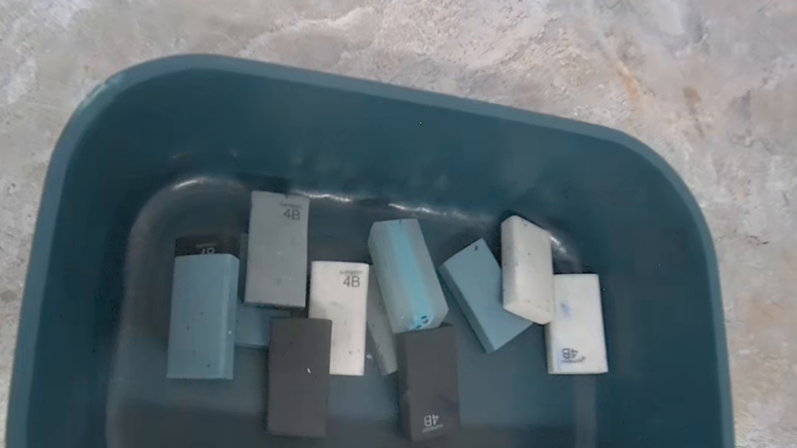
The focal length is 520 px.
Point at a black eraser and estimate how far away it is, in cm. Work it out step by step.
Location: (300, 337)
Edge pixels: (295, 435), (301, 318)
Apparent span = √((301 - 295)² + (435 - 318)²) = 117 px
True span ≈ 4.4 cm
Depth = focal length · true span / apparent span = 520 · 4.4 / 117 = 19.6 cm
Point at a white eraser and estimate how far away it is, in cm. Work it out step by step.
Location: (573, 334)
Edge pixels: (577, 274), (577, 373)
Apparent span = 373 - 274 = 99 px
True span ≈ 4.4 cm
Depth = focal length · true span / apparent span = 520 · 4.4 / 99 = 23.1 cm
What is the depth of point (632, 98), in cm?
29.5
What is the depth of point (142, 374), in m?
0.210
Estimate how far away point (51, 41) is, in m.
0.231
